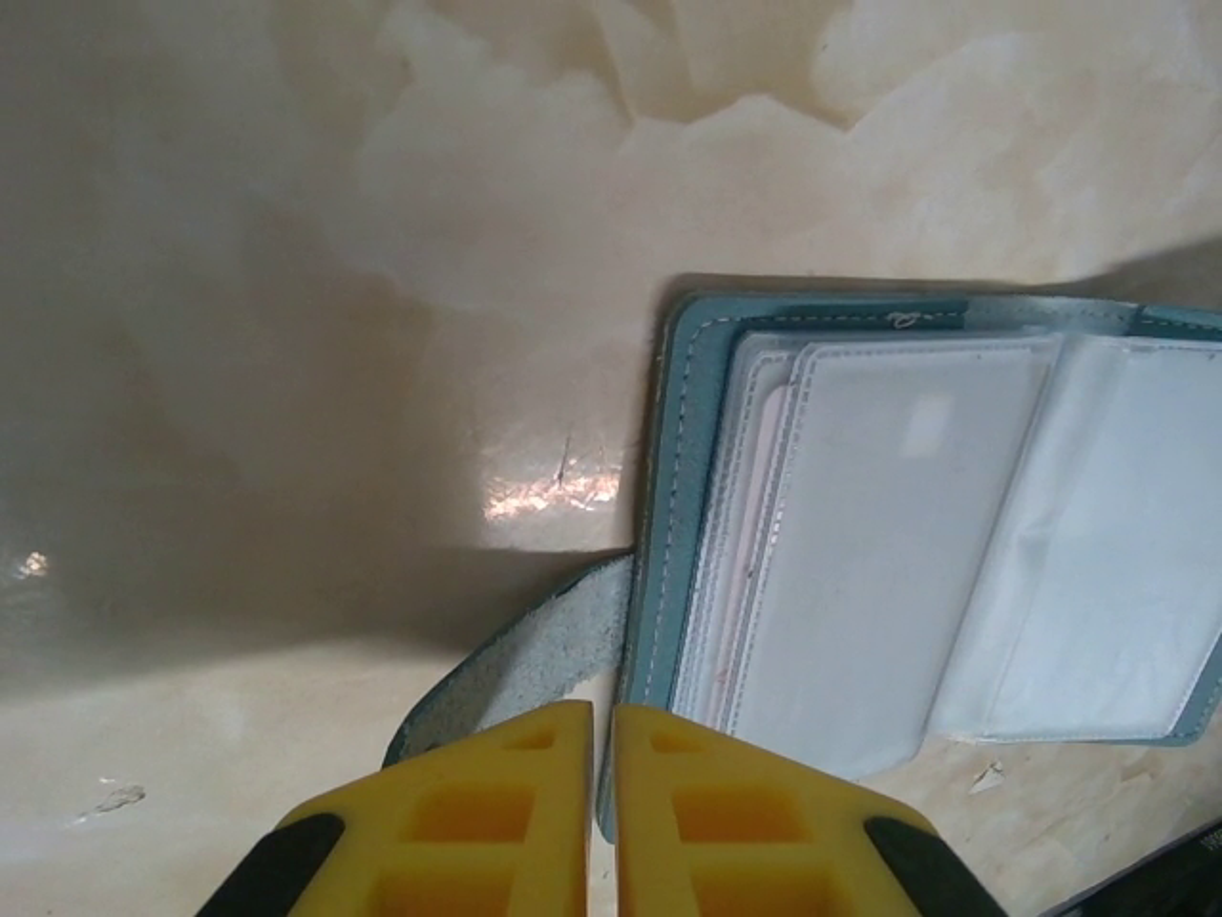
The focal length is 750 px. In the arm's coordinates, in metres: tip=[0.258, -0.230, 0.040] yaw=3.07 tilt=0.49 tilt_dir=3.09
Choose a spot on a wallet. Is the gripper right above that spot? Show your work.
Wallet: pixel (657, 554)
Where the gripper would land: (525, 625)
Error right in the picture ≈ 0.020 m
Error up in the picture ≈ 0.008 m
Picture right, in the arm's axes = (cos(yaw), sin(yaw)) = (cos(3.07), sin(3.07)) = (-0.997, 0.072)
Picture up, in the arm's axes = (-sin(yaw), cos(yaw)) = (-0.072, -0.997)
Move = error right * picture right + error up * picture up = 0.020 * (-0.997, 0.072) + 0.008 * (-0.072, -0.997) = (-0.021, -0.007) m
Target = tip + move = (0.258, -0.230) + (-0.021, -0.007) = (0.237, -0.237) m
Distance to move = sqrt((-0.021)^2 + (-0.007)^2) = 0.022 m
Lined up (within 0.02 m)? 0.022 >= 0.02, so no
